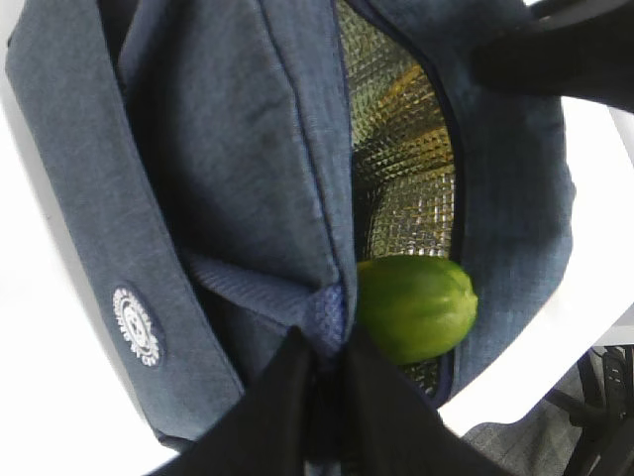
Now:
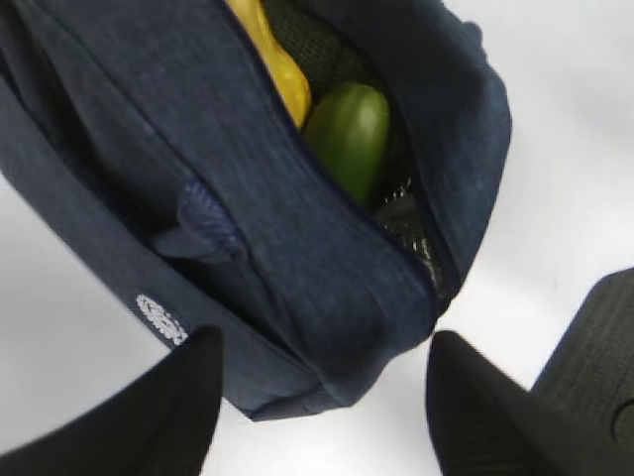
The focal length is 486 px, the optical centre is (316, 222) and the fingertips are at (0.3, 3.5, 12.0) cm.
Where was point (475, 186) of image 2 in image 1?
[505, 314]
